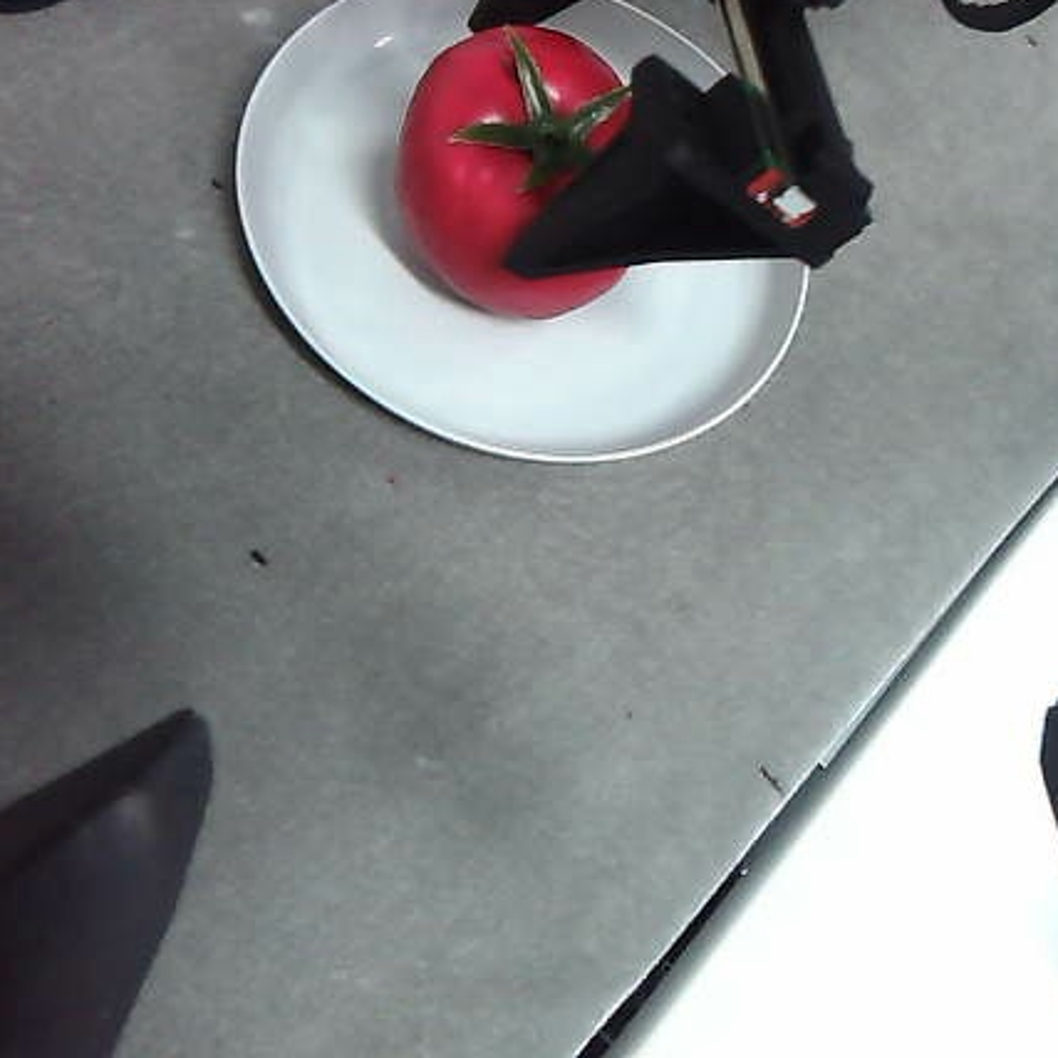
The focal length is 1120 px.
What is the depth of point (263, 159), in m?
0.348
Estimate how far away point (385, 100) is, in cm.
37.9
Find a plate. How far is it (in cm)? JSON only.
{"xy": [630, 375], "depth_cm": 36.7}
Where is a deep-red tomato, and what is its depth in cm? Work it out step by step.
Pixel: (472, 192)
Edges: (507, 312), (516, 28)
Apparent size = sqrt((516 - 507)^2 + (312 - 28)^2) = 284 px
Actual size ≈ 8.2 cm
Depth = focal length * actual size / apparent size = 1120 * 8.2 / 284 = 32.3 cm
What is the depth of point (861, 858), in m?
0.329
